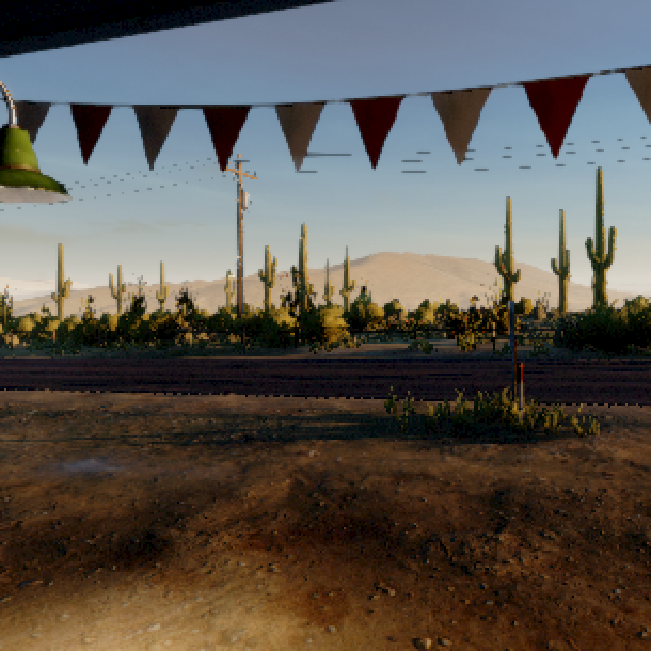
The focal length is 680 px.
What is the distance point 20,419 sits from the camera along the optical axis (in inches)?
497

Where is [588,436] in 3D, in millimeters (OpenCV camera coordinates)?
(3532, 1465, 8878)

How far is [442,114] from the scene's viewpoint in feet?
11.9

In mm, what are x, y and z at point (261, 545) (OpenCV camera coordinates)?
(-493, 1806, 5834)

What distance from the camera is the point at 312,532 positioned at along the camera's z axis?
20.0 feet

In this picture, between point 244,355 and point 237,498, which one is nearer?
point 237,498

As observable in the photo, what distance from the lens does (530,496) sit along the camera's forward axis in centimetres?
663

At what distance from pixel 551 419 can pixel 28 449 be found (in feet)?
24.2

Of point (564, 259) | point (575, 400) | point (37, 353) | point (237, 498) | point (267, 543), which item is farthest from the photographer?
point (564, 259)

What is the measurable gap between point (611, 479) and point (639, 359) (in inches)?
507

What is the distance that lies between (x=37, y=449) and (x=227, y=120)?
7.38 m

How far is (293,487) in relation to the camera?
749 centimetres

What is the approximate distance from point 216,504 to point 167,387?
29.9 feet

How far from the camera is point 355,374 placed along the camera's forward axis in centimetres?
1707

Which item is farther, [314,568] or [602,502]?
[602,502]

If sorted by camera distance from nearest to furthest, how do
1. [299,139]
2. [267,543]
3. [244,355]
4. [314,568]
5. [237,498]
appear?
[299,139], [314,568], [267,543], [237,498], [244,355]

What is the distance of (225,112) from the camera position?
13.9ft

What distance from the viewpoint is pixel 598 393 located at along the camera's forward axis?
12.1 meters

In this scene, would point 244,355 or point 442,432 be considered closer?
point 442,432

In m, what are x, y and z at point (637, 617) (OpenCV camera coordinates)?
(2.02, 1.87, 4.31)

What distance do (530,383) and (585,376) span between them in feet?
5.59

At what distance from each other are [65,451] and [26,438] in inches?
56.0

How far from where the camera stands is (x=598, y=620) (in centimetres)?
432
